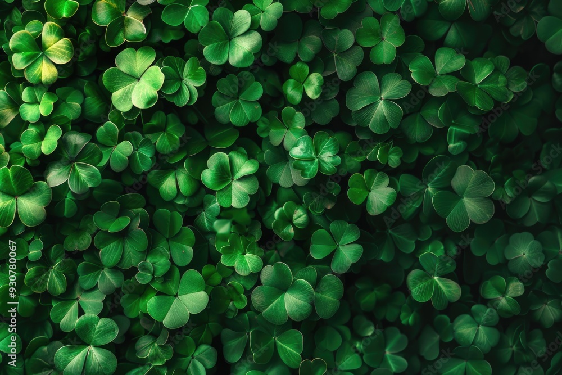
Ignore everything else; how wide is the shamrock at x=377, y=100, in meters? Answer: 0.024 meters
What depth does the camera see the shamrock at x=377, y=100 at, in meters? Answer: 0.203 meters
